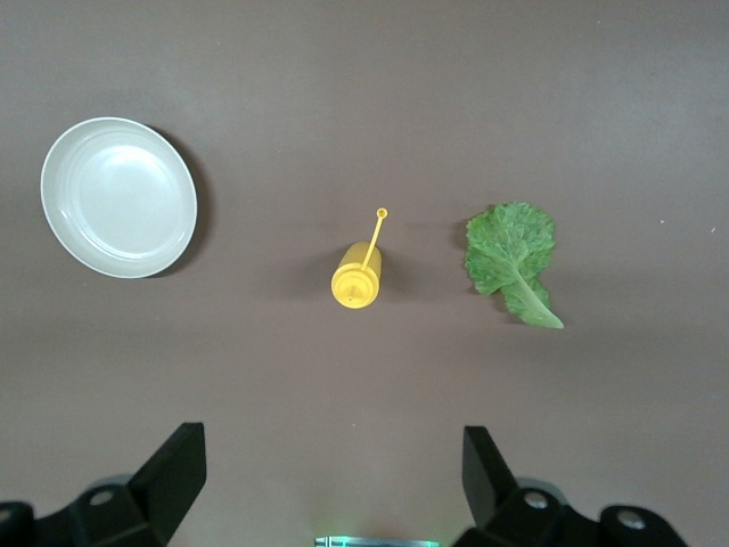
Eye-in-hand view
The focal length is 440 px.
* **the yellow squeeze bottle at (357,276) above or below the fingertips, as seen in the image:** above
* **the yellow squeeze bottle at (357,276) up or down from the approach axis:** up
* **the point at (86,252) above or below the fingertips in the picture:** above
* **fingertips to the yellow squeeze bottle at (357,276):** 0.269 meters
